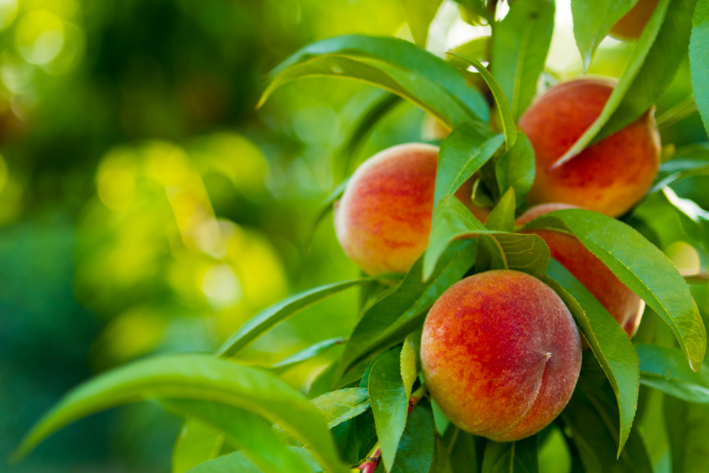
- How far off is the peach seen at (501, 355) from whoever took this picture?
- Approximately 29.2 centimeters.
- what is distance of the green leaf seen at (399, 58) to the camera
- Around 37.2 centimeters.
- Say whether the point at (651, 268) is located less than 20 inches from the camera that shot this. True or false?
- true
